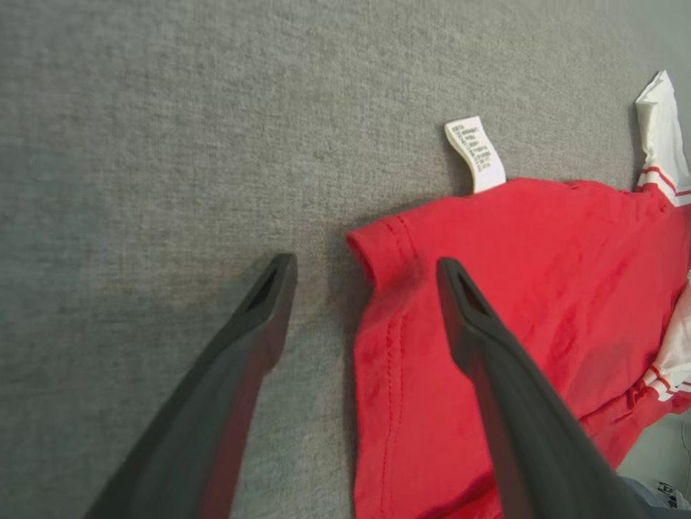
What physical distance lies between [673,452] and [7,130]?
2.412 m

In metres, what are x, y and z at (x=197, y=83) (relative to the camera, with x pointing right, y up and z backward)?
(-0.037, 0.044, -0.088)

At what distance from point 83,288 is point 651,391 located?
0.394 metres

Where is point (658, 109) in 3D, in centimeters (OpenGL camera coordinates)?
(22.9, 11.0, -24.1)

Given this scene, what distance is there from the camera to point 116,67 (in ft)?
0.257

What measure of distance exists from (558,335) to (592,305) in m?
0.041

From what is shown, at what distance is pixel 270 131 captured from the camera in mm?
99

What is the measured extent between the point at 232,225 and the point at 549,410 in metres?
0.084

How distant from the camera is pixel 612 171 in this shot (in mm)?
227

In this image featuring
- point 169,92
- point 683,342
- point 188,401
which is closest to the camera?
point 188,401

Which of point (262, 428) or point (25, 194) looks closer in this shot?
point (25, 194)

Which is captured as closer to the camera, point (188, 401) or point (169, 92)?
point (188, 401)

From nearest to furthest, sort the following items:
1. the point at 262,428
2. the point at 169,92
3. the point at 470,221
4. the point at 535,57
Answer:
the point at 169,92, the point at 262,428, the point at 470,221, the point at 535,57

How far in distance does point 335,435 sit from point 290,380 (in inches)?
1.27

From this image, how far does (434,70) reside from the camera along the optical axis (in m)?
0.130

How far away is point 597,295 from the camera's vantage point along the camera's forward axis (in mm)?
227

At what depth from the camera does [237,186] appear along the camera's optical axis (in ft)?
0.315

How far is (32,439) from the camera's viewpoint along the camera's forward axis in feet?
0.259

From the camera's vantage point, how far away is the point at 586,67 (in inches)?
7.87

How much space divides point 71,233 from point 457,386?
5.75 inches

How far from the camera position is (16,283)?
0.243ft

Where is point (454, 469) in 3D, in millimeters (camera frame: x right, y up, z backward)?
(50, -97, -161)

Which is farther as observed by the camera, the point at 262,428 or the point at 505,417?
the point at 262,428
